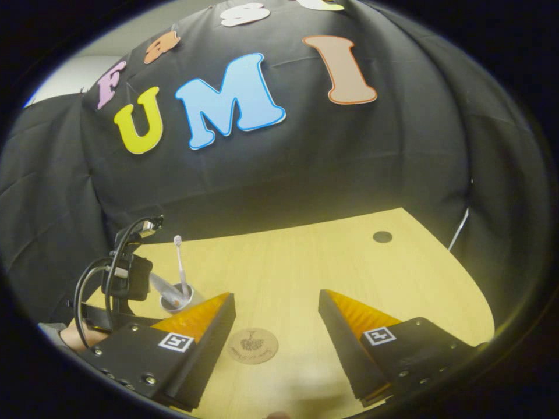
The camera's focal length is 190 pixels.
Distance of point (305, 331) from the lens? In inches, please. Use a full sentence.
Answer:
In this image, the depth of point (305, 331) is roughly 9 inches.
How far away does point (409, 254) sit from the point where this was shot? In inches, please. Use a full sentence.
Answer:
Measured from the camera, point (409, 254) is 13 inches away.
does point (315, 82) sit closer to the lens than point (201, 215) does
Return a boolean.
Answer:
true
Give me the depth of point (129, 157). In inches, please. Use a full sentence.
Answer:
The camera sees point (129, 157) at a depth of 23 inches.
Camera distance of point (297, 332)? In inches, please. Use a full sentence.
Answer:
Point (297, 332) is at a depth of 9 inches.
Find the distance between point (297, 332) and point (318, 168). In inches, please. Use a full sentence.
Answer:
A straight line from point (297, 332) to point (318, 168) would be 18 inches long.
